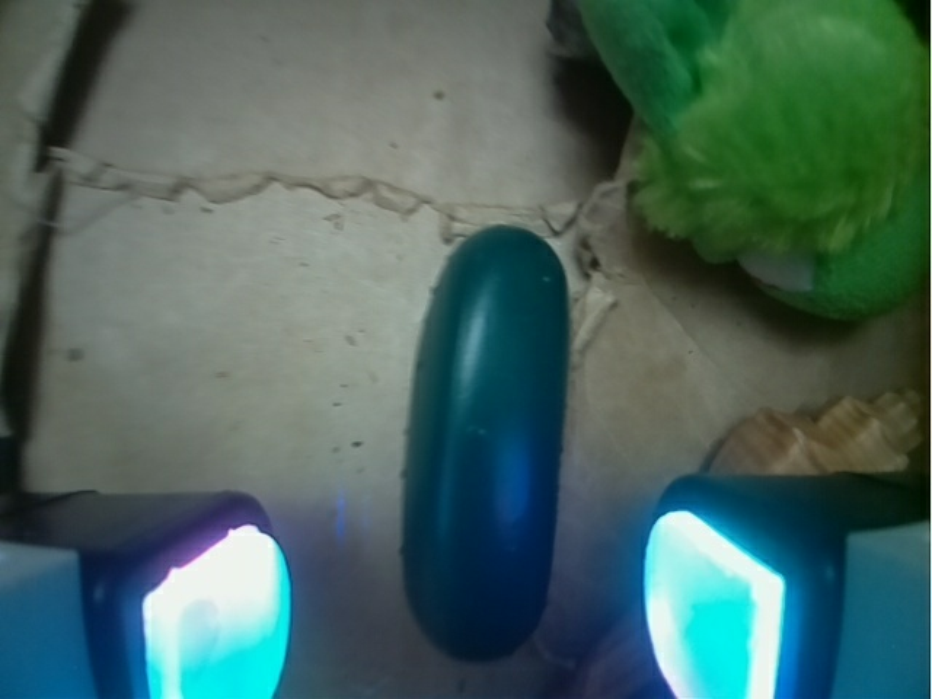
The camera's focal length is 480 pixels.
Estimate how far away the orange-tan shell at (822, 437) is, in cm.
7.6
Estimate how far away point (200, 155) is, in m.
0.092
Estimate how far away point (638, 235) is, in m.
0.087
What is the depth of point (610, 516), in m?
0.090
